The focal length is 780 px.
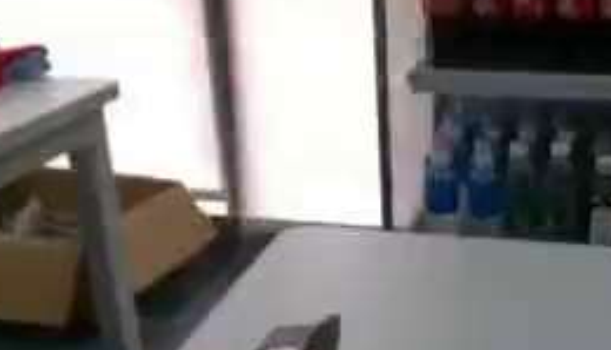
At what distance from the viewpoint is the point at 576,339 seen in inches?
17.36

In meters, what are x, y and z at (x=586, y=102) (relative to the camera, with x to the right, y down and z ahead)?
(0.548, -0.142, 1.448)

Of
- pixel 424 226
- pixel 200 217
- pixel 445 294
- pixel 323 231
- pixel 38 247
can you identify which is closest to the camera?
pixel 445 294

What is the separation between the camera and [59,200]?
95.11 inches

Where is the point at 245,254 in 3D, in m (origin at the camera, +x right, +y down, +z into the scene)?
(-0.158, 0.224, 2.286)

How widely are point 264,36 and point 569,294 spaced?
170.8cm

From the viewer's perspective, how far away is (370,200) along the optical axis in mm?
2172

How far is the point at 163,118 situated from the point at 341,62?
0.584m

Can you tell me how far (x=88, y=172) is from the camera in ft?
3.735

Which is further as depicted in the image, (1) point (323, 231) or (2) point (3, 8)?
(2) point (3, 8)

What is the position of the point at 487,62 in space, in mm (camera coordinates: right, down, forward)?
(310, -192, 1286)

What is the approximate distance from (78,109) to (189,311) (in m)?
1.109

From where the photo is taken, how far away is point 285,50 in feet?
6.905

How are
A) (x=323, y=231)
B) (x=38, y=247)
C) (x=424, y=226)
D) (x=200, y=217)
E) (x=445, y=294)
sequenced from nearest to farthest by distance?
(x=445, y=294) → (x=323, y=231) → (x=424, y=226) → (x=38, y=247) → (x=200, y=217)

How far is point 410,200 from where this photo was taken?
156.2 cm

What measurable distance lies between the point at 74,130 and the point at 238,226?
4.204 ft

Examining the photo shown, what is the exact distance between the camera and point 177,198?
2.146m

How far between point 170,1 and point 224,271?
0.751 meters

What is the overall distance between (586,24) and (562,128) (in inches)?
8.93

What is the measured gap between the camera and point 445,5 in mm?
1277

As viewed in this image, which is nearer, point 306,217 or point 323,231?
point 323,231

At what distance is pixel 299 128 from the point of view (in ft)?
7.115
